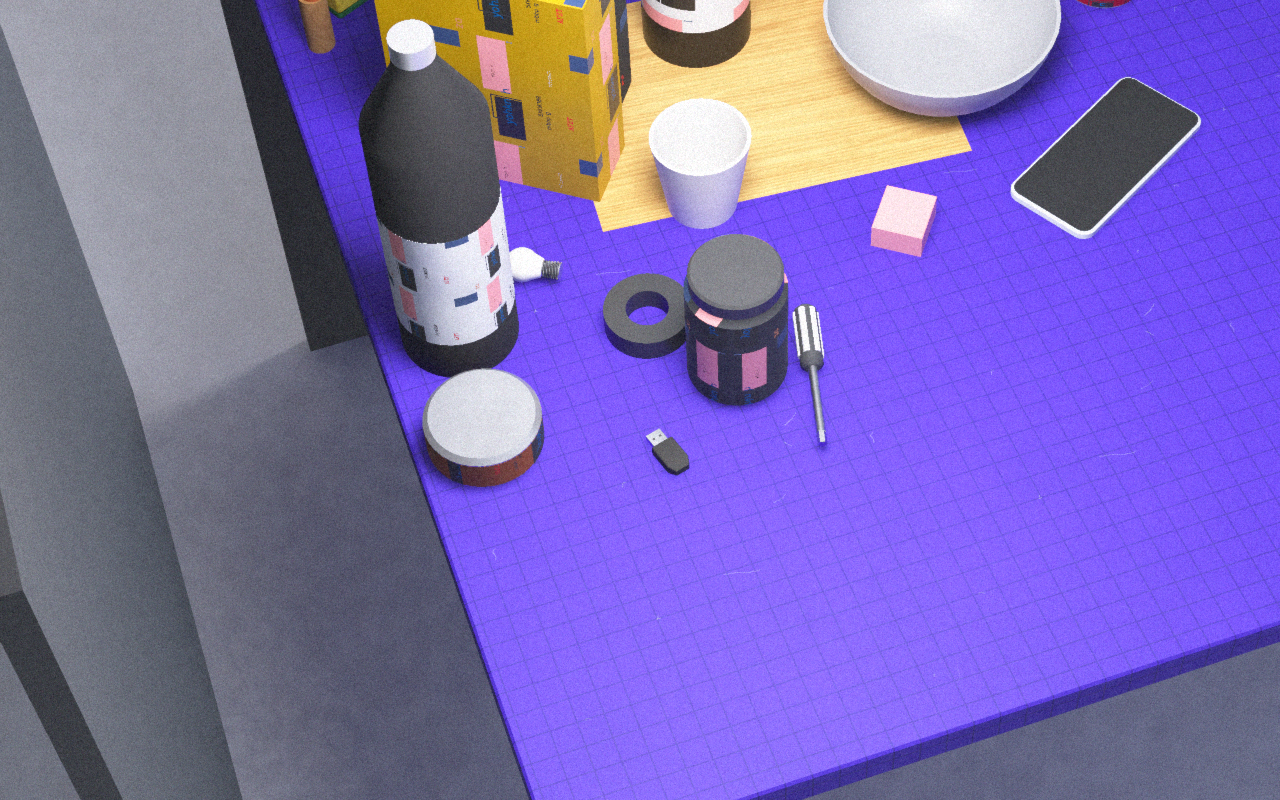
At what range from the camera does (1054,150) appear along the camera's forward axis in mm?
1895

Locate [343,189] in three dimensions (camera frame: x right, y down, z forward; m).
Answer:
(-0.231, -0.164, 1.915)

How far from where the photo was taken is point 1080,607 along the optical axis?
1.667 m

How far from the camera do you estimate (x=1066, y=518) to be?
5.608ft

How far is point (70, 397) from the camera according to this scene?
1.847 m

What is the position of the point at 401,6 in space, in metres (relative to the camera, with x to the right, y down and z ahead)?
(-0.173, -0.286, 1.785)

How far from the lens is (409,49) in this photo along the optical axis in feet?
5.151

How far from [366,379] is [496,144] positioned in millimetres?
1105

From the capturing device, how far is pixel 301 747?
266.2 cm

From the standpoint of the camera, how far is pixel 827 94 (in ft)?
6.397

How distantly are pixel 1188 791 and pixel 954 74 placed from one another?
97.9 cm

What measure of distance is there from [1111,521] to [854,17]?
0.489 meters

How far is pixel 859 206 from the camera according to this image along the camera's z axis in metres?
1.882

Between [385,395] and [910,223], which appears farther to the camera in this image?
[385,395]

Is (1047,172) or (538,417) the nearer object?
(538,417)

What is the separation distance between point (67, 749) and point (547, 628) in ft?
1.552

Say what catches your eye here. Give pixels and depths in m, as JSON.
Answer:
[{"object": "cup", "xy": [702, 150], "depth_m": 1.884}, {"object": "bottle", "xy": [439, 208], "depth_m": 1.648}]

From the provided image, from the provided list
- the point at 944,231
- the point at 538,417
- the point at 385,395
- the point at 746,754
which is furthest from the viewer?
the point at 385,395
